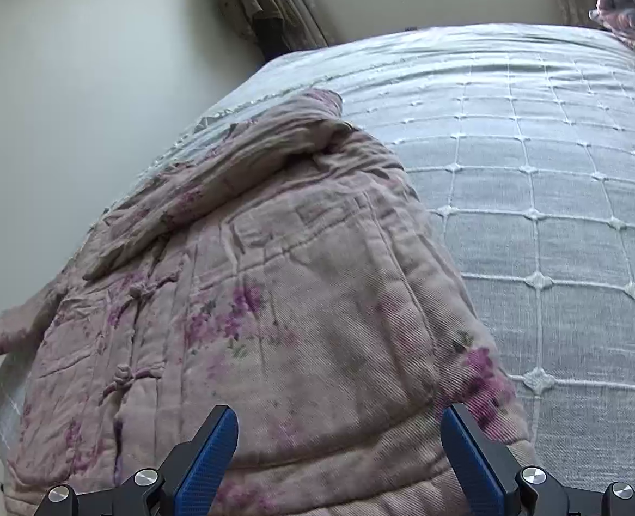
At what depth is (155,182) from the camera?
617mm

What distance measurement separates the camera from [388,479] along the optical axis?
4.77 inches

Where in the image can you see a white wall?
(40,102)

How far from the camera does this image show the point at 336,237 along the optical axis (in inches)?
9.45

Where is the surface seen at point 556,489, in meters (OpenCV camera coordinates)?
(0.058, 0.053, 0.051)

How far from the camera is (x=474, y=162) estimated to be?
1.003 ft

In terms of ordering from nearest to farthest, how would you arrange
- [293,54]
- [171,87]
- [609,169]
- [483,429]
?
[483,429]
[609,169]
[293,54]
[171,87]

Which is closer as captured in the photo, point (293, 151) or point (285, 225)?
point (285, 225)

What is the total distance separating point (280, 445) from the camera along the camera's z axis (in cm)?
15.4

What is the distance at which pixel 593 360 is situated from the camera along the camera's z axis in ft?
0.45

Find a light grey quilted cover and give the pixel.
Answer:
(584, 238)

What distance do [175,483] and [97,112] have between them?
180.6 centimetres

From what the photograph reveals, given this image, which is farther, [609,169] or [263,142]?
[263,142]

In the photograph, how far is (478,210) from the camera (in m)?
0.26

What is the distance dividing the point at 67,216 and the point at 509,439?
166.9 centimetres

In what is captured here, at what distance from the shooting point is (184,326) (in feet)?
0.85

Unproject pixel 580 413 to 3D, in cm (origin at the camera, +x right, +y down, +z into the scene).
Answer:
(13.8, 7.4, 12.1)

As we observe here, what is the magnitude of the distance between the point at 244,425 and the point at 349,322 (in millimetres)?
85

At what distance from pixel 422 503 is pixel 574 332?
0.443 feet
